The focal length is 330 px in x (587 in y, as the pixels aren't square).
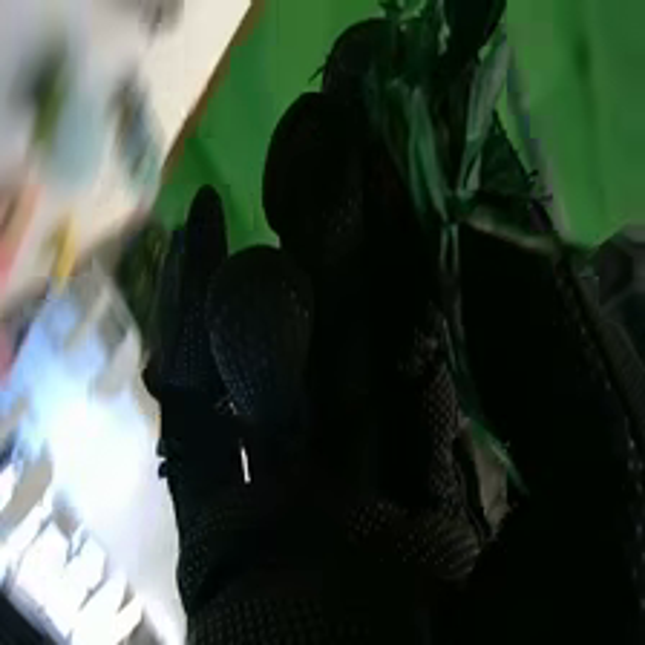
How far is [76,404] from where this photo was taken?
276.0 centimetres

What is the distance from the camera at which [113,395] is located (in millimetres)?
2740

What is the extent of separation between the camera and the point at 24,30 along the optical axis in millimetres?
168

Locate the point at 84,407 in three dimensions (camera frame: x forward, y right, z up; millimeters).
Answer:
(2762, -2061, -421)

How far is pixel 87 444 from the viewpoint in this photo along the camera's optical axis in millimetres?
2828

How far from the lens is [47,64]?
0.190 metres

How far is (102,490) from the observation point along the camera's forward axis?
9.579 feet

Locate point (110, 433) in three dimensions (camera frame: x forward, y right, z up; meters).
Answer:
(2.808, -1.868, -0.554)

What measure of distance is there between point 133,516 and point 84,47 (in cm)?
339.2

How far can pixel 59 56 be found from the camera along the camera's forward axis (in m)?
0.193

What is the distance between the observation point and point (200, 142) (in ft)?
4.510

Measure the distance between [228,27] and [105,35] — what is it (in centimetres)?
15.7
